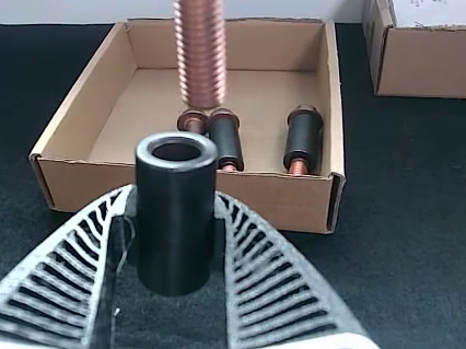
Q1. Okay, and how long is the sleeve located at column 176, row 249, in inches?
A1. 1.6

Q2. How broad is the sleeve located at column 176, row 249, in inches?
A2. 0.7

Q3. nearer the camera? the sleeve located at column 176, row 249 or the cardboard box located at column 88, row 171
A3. sleeve

